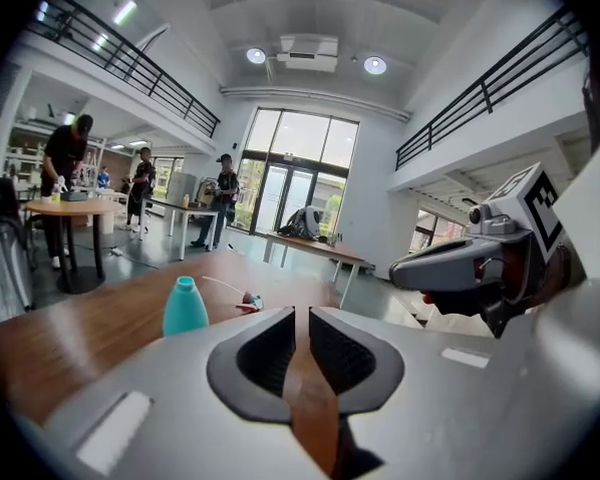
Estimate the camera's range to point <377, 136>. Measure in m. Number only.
3.41
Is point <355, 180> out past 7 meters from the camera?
no
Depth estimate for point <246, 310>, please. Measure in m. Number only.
0.37
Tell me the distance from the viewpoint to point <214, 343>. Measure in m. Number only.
0.07
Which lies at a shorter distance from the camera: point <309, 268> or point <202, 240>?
point <202, 240>
